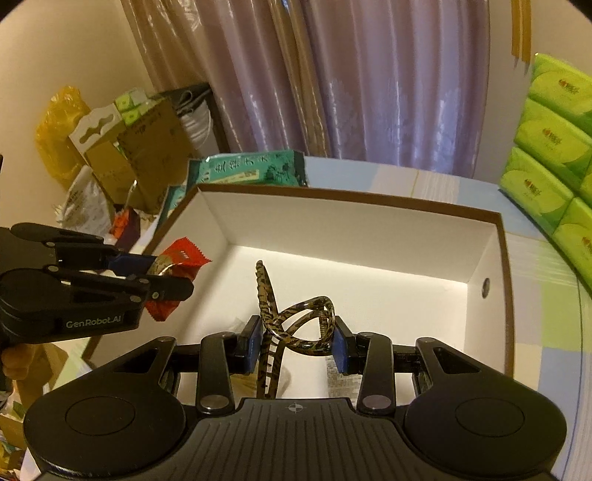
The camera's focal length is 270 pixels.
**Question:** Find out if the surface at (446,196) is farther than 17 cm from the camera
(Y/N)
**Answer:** Y.

